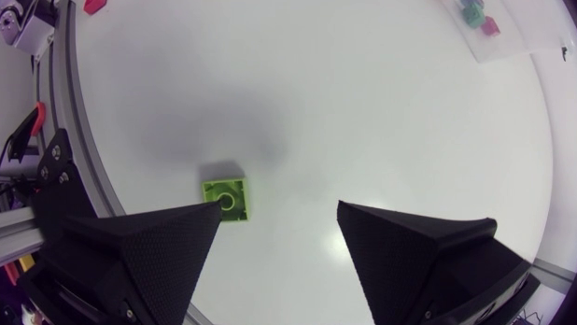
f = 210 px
Estimate the distance between the camera and the green brick seen at (225,197). (Unit: centimetres)
Answer: 15 cm
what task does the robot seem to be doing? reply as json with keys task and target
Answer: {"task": "probably picking up a small block from the table", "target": "green square block"}
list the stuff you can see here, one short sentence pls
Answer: a white table, a green square block, two black gripper fingers, a clear container with colourful pieces, a red piece at the top left and some metal framing.
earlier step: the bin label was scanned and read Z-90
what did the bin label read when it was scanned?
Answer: it read Z-90
what depth is point (411,130) at
(Unit: centimetres)
Answer: 18 cm
Check whether the distance from the camera to point (305,243) is below 40 cm.
Answer: yes
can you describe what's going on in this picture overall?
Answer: it's a view looking down at a white, rounded tabletop from between two black gripper fingers. a small green square piece with a round shape inside sits on the table, and there's a clear bag or container with colourful bits near the top right. some metal framing and other equipment show along the left edge.
